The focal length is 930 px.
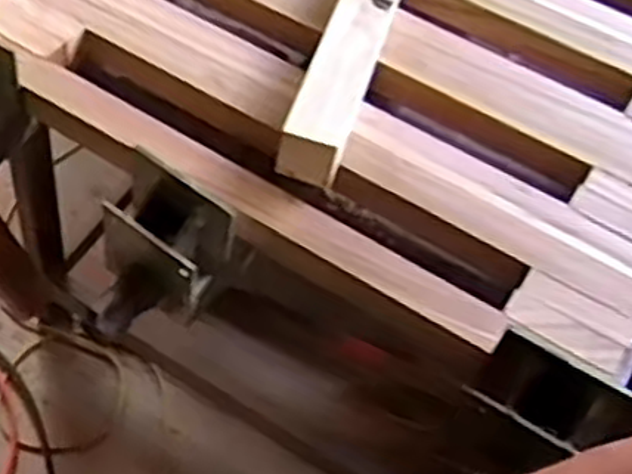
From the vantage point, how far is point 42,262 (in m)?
1.568

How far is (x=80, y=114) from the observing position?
90.1 cm

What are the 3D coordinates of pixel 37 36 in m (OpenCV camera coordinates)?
(-0.301, -0.218, 0.970)

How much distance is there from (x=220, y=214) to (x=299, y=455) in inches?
34.90

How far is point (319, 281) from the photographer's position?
33.96 inches

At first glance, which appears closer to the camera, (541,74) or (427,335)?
(427,335)

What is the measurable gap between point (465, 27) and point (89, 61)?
431mm

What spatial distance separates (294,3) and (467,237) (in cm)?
34.5

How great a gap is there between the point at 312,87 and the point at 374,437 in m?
0.889

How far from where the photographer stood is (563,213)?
35.90 inches

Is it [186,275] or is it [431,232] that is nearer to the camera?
[186,275]

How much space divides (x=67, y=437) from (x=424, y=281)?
1048 mm

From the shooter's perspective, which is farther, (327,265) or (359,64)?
(359,64)

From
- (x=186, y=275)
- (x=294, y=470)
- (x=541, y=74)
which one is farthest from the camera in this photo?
(x=294, y=470)

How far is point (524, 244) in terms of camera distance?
892 millimetres

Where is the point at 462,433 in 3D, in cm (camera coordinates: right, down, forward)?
(11.9, 16.2, 79.1)

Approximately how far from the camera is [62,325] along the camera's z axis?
183.7 cm

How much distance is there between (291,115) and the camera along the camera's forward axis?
3.068 ft

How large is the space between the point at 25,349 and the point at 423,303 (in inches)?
44.97

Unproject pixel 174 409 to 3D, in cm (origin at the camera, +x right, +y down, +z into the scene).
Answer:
(-26.1, 31.9, 169.6)

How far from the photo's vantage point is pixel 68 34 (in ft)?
3.219

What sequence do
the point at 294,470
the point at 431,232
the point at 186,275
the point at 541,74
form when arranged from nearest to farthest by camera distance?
the point at 186,275, the point at 431,232, the point at 541,74, the point at 294,470

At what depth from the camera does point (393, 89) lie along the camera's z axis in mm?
1012
